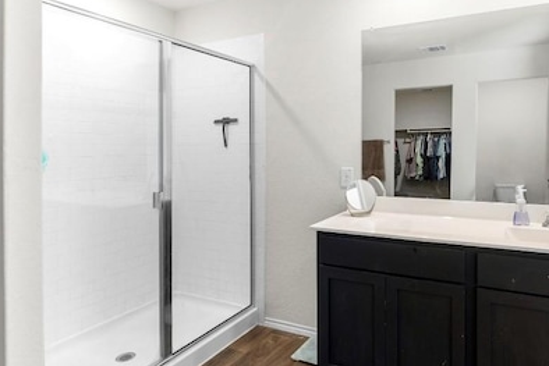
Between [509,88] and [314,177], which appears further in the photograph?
[314,177]

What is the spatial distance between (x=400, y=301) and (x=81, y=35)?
2.60 metres

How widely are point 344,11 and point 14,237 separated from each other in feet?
6.92

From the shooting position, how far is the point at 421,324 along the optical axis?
1745mm

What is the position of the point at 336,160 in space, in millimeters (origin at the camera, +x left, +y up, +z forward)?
(-434, 157, 2518)

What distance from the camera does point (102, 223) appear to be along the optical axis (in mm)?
2858

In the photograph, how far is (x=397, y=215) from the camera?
230cm

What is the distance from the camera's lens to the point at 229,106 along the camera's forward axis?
2.95 meters

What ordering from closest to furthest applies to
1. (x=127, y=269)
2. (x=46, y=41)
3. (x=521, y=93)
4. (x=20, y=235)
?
(x=20, y=235) < (x=521, y=93) < (x=46, y=41) < (x=127, y=269)

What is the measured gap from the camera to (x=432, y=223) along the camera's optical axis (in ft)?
6.58

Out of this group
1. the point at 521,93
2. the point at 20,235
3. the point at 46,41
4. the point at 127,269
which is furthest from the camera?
the point at 127,269

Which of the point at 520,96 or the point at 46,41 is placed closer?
the point at 520,96

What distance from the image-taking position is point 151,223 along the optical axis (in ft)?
9.51

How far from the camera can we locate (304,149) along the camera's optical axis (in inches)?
104

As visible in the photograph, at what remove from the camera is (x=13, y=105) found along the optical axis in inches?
54.5

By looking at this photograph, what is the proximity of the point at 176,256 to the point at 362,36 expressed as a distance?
76.4 inches

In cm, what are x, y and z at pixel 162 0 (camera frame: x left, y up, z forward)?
(85, 144, 299)

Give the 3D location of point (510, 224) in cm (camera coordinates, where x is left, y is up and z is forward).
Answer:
(-128, -22, 190)

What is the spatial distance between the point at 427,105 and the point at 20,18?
6.48ft

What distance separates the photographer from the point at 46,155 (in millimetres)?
2549

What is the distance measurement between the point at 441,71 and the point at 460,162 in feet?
1.84

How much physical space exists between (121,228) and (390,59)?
2.22 meters

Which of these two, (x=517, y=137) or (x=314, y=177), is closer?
(x=517, y=137)
